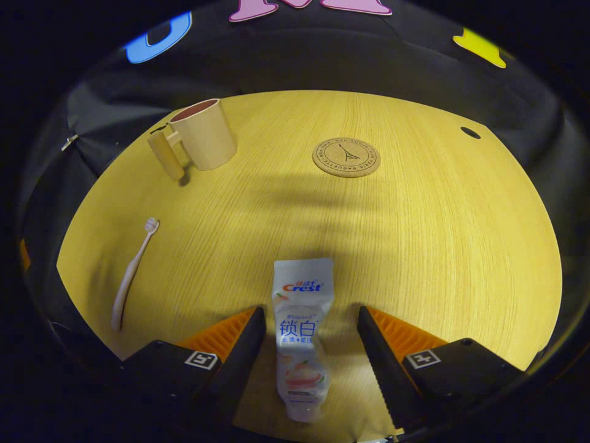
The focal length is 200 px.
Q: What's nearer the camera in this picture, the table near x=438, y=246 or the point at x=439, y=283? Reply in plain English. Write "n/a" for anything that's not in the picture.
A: In the depth comparison of the table near x=438, y=246 and the point at x=439, y=283, the closer one is the point at x=439, y=283.
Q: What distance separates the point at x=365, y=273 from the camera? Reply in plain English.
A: Seen from the camera, the point at x=365, y=273 lies at a depth of 16.0 cm.
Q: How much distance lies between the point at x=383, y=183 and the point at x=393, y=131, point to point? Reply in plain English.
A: Going straight from the point at x=383, y=183 to the point at x=393, y=131 covers 16.1 cm.
